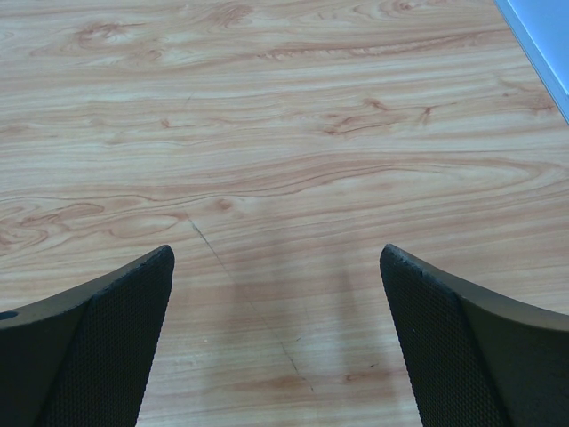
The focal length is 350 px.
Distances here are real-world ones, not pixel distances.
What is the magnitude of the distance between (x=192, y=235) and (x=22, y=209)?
0.116 metres

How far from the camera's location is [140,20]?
1.002 ft

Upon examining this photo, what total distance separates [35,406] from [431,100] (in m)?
0.287

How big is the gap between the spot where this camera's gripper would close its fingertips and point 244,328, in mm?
66

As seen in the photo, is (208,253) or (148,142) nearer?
(208,253)

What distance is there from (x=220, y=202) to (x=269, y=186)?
0.114 feet

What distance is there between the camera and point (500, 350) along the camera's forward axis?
72mm

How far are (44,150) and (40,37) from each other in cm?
12.5

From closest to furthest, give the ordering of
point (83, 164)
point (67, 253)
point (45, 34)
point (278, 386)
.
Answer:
point (278, 386) → point (67, 253) → point (83, 164) → point (45, 34)

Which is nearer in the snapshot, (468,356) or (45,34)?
(468,356)

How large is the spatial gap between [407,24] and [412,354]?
291mm

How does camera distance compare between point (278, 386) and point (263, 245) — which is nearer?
point (278, 386)

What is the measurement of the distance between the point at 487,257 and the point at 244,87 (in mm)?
209

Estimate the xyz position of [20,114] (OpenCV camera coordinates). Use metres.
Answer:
(-0.198, -0.074, 0.259)

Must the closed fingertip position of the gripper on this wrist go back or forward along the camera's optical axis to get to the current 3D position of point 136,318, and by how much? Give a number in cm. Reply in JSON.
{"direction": "back", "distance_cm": 3.7}

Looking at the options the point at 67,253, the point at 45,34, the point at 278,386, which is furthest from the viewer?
the point at 45,34

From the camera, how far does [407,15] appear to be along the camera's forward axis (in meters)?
0.308

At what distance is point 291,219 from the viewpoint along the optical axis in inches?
8.74

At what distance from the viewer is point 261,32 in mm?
298

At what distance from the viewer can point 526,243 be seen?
215mm

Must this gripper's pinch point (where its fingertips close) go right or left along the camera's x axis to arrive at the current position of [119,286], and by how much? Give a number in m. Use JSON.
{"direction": "left", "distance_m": 0.047}

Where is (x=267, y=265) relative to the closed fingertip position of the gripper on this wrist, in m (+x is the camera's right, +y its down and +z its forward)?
(-0.007, 0.012, 0.060)

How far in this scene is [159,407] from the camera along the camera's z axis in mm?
176

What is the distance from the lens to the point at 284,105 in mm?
263

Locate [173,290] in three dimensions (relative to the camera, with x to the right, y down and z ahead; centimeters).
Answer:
(-6.3, 4.6, 20.2)

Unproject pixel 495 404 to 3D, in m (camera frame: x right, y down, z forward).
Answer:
(0.047, 0.042, 0.074)

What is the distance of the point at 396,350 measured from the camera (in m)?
0.188
